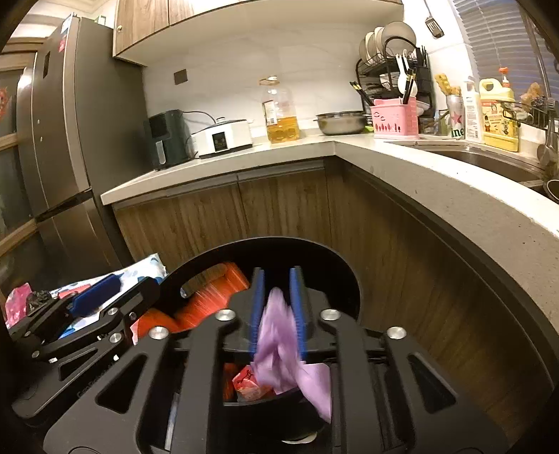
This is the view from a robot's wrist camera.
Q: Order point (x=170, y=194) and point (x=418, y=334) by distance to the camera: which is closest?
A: Point (x=418, y=334) is in front.
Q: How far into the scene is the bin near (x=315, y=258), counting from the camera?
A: That's 0.261 meters.
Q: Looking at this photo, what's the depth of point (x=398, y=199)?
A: About 0.339 meters from the camera.
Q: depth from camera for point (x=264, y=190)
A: It's 0.731 meters away.
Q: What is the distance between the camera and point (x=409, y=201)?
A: Somewhere near 0.295 meters.
